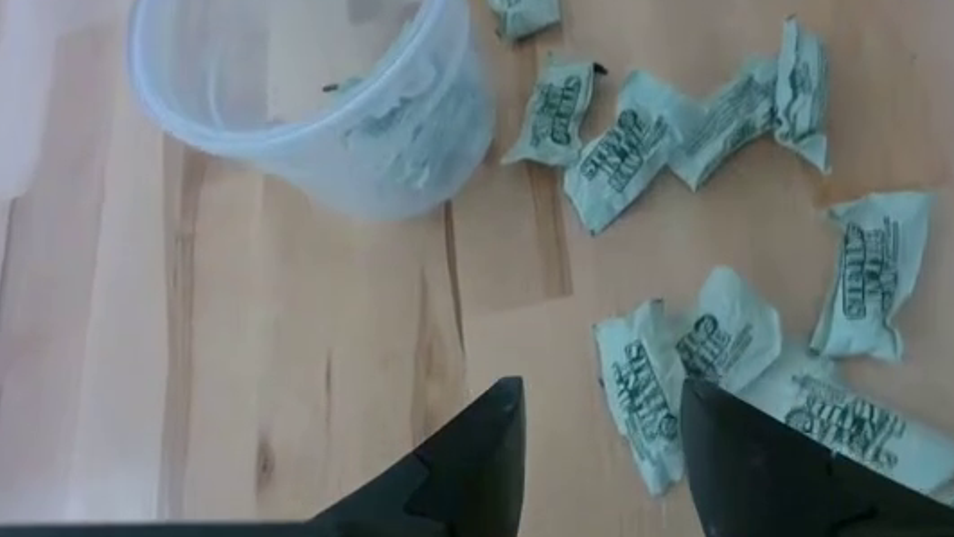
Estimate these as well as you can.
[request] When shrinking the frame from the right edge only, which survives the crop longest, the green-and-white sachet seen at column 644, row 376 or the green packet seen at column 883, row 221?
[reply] The green-and-white sachet
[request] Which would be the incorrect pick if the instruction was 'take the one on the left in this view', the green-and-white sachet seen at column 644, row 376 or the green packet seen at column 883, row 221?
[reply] The green packet
